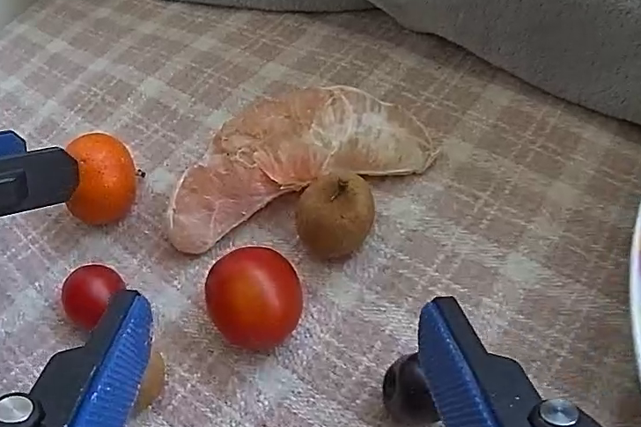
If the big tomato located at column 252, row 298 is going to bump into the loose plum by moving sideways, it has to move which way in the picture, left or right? Right
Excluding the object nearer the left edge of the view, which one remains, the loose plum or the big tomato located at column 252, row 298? The loose plum
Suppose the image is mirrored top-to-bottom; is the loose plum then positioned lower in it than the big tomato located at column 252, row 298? No
